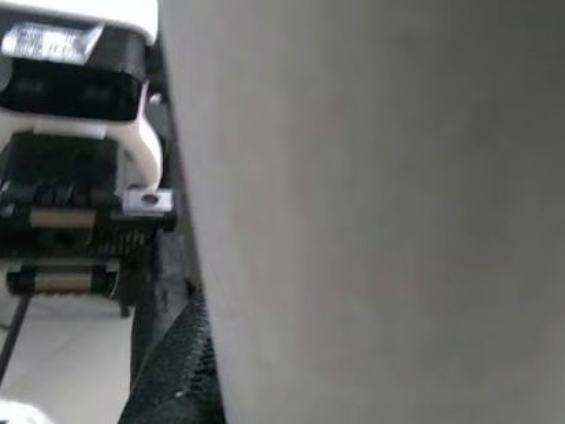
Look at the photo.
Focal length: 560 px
Query: How far is the spot at pixel 153,160 from me, looking through this camera, in meters?
Result: That's 0.210m.
Query: Report the point-to-point distance between the spot at pixel 543,141 and the spot at pixel 145,218. Answer in meters.
Result: 0.154m
Query: Can you tell me which is farther away, the spot at pixel 51,245 or the spot at pixel 312,374?
Result: Looks like the spot at pixel 51,245.
Query: What distance separates the spot at pixel 543,141 from the camera, in meters?
Result: 0.042m, roughly.
Query: How far is the spot at pixel 474,166 from me, looking through this camera, in meters?
Result: Its depth is about 0.044m.
Query: Which is further off, the spot at pixel 350,160 or the spot at pixel 145,218?
Result: The more distant is the spot at pixel 145,218.
Query: Q: distance between the spot at pixel 153,160 and the spot at pixel 474,166, in meters?
Result: Estimated: 0.179m.
